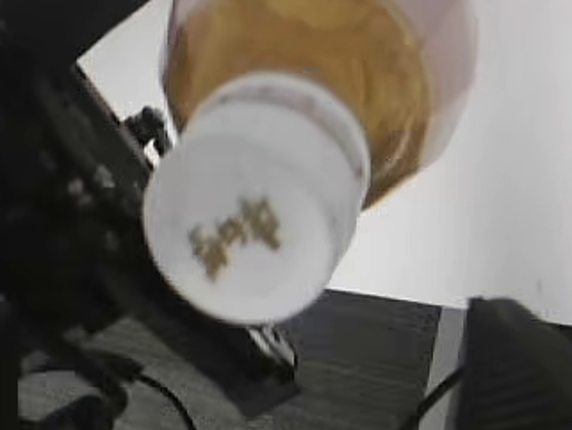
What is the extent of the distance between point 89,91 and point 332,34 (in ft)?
0.32

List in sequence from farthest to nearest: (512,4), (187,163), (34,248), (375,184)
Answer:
1. (512,4)
2. (34,248)
3. (375,184)
4. (187,163)

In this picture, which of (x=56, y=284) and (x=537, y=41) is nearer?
(x=56, y=284)

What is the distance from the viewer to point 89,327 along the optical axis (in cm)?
23.2

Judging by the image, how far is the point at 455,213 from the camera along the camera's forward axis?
1.179 ft

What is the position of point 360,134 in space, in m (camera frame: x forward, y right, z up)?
(0.143, 0.012, 0.013)

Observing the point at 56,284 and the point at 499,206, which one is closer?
the point at 56,284

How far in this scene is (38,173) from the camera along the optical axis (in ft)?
0.69

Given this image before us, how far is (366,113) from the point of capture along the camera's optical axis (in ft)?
0.50

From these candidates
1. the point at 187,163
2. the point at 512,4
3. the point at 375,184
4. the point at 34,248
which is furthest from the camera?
the point at 512,4

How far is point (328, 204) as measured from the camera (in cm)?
12.6

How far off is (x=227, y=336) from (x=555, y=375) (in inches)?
6.14

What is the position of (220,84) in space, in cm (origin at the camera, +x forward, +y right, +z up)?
(15.0, -1.1, 2.3)

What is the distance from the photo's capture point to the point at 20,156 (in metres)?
0.21

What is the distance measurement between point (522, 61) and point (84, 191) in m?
0.18

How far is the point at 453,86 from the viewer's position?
0.18 m

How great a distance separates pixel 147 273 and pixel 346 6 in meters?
0.10

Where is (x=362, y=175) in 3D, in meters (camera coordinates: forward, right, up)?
(0.138, 0.012, 0.006)

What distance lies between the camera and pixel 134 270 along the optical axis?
223 millimetres

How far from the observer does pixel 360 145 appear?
14.0cm

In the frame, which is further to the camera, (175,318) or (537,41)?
(537,41)

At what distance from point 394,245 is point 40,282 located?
0.20 metres
